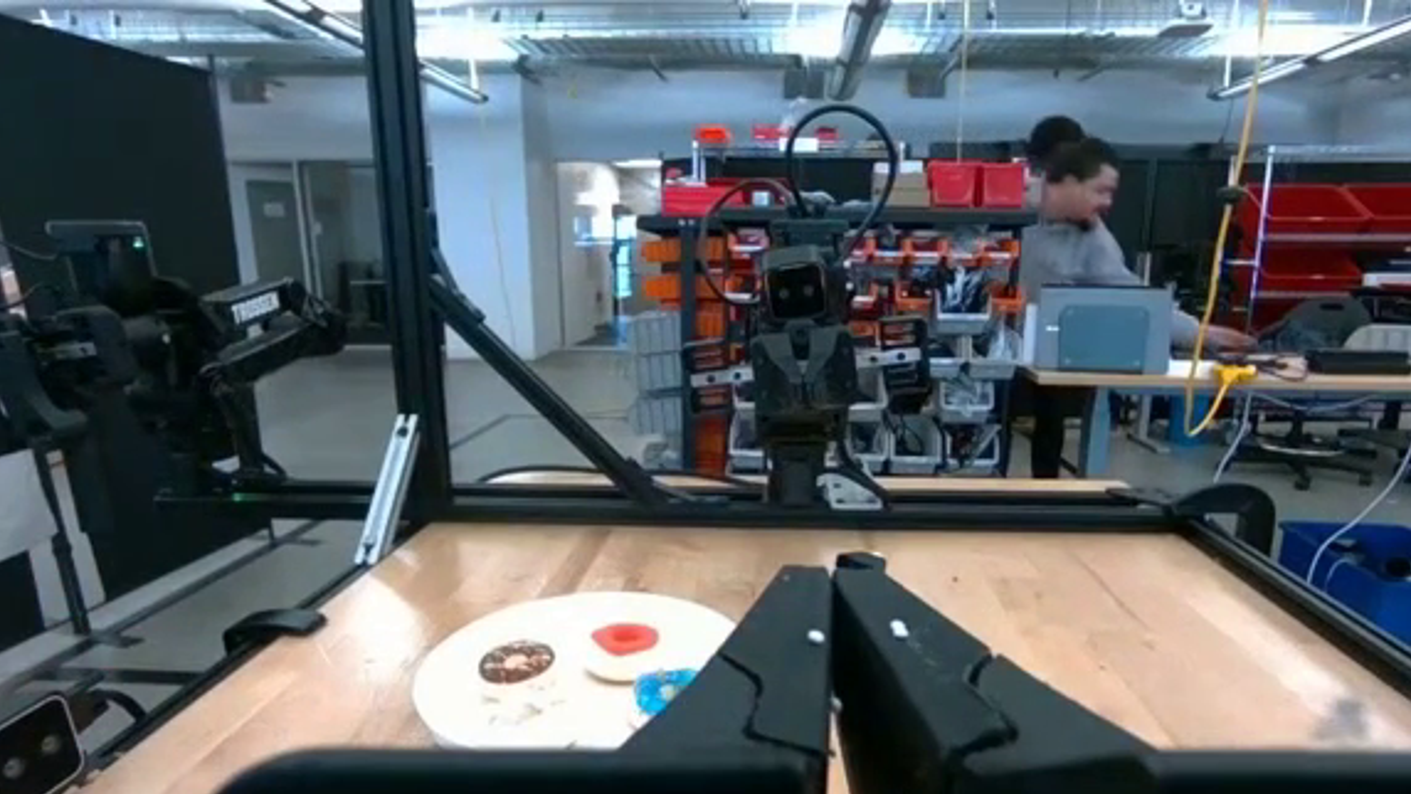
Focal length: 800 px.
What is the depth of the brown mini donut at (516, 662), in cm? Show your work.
Physical size: about 4.5 cm
Edges: (479, 671), (553, 652)
Apparent size = sqrt((553 - 479)^2 + (671 - 652)^2) = 76 px
Depth = focal length * physical size / apparent size = 800 * 4.5 / 76 = 47.4 cm
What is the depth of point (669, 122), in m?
4.860
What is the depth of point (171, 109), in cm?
255.7
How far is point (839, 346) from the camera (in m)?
0.578
